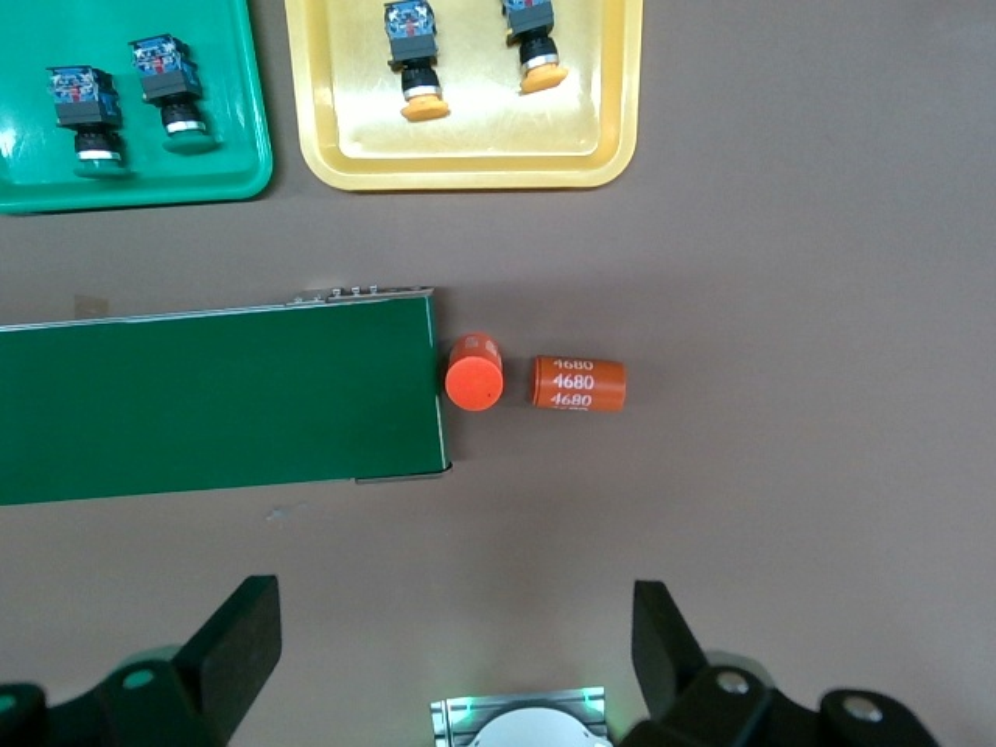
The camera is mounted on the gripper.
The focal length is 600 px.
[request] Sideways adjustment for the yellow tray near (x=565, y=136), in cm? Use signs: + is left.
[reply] -6.7
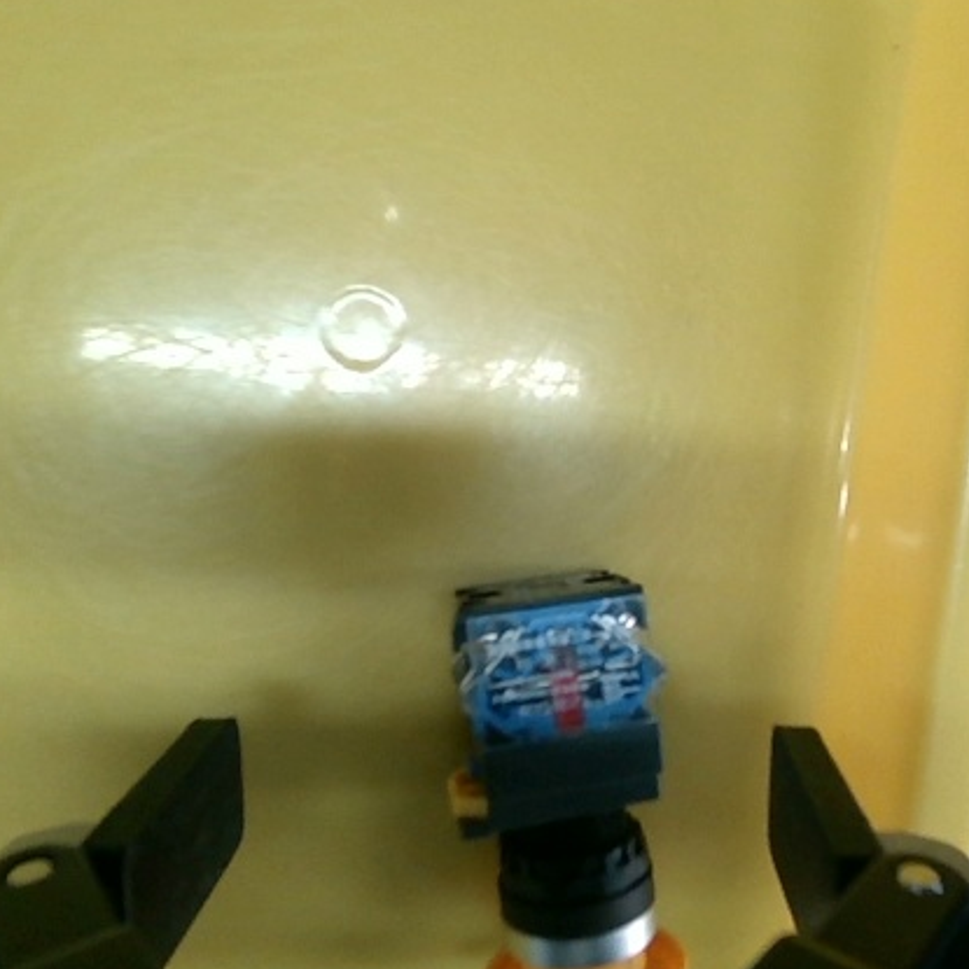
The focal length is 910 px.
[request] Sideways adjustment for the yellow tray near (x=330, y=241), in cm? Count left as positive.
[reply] 3.7
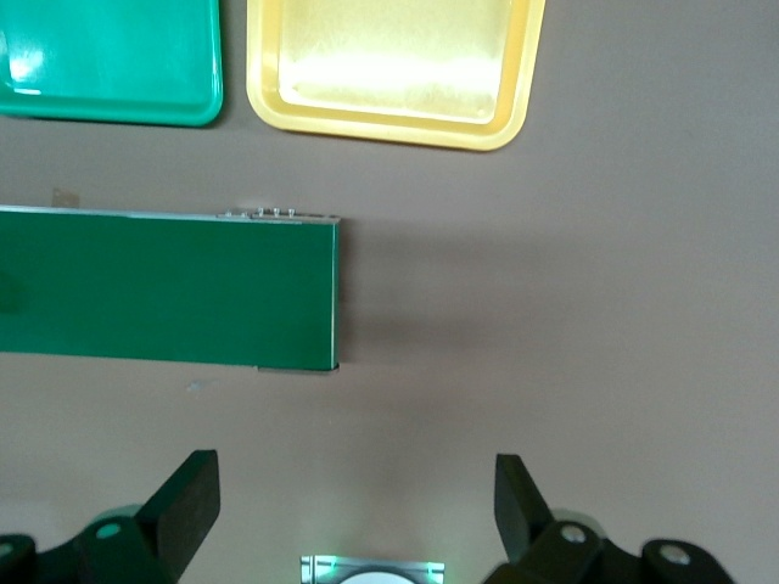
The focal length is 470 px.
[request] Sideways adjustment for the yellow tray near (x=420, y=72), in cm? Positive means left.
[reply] -4.1
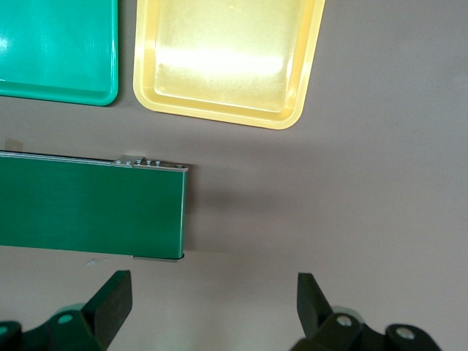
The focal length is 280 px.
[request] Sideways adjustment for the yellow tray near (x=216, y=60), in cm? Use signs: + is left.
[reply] 1.7
